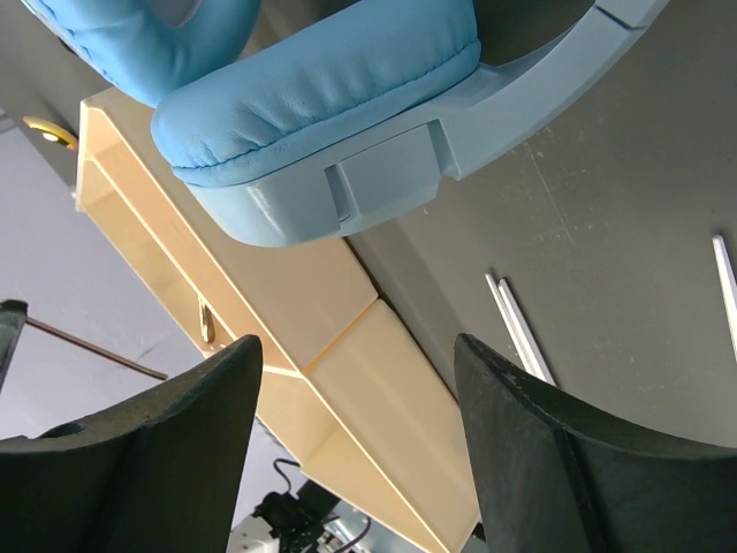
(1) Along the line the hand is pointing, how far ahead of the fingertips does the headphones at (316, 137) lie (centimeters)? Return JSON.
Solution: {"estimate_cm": 0.5}
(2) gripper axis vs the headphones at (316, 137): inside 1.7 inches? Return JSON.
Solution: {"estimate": false}
